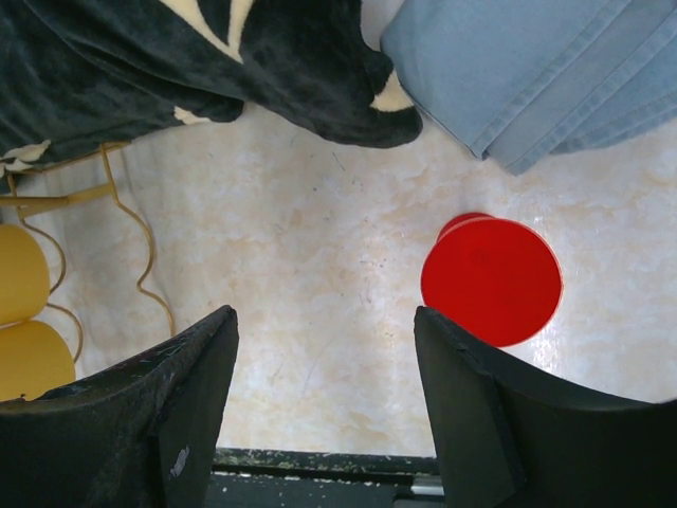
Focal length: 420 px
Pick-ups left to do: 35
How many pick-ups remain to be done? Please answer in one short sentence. There are 35 pick-ups left to do.
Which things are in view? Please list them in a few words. Red cup, denim, dark patterned fabric, yellow objects, wire rack, gripper fingers.
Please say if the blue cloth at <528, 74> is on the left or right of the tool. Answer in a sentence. Compared with the jaws, the blue cloth at <528, 74> is off to the right.
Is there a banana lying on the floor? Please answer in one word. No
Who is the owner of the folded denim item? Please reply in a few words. The photo cannot tell.
